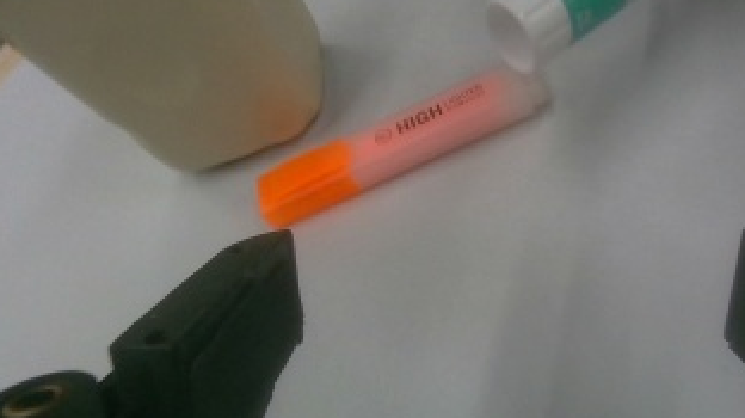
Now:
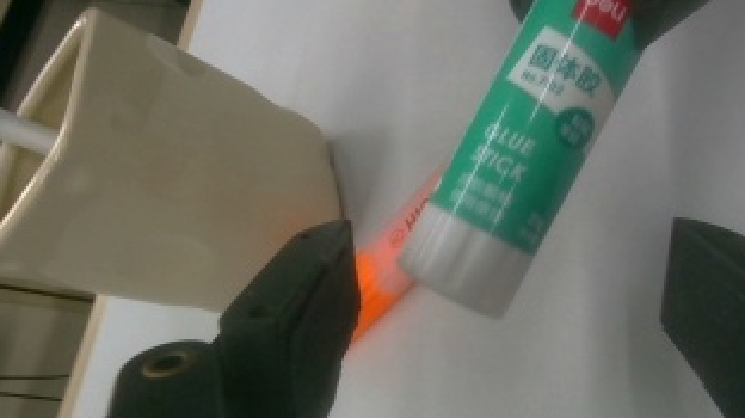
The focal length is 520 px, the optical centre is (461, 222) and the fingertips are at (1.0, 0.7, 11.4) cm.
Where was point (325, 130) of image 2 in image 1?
[323, 34]
